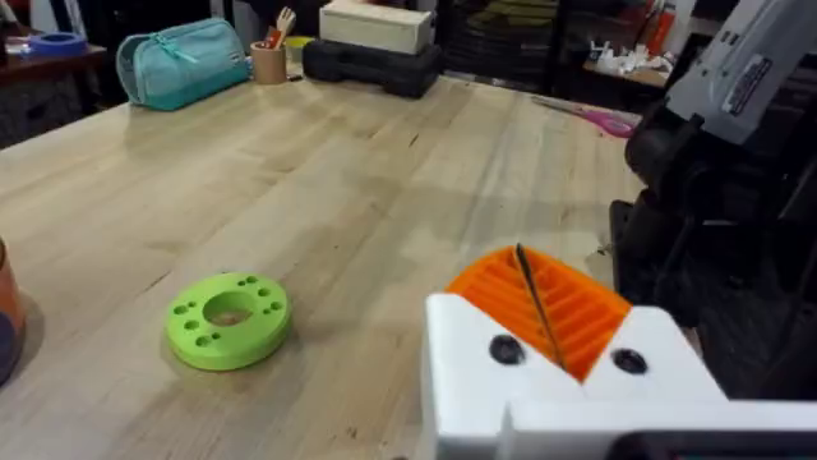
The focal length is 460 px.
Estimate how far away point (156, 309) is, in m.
0.366
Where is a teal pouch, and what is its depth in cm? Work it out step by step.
Location: (179, 58)
Edges: (175, 27), (199, 98)
Size in the image = sqrt((199 - 175)**2 + (98 - 27)**2) = 75 px
True size ~ 10.8 cm
Depth = focal length * true size / size in the image = 460 * 10.8 / 75 = 66.2 cm
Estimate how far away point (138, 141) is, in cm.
59.1
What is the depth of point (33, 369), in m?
0.311
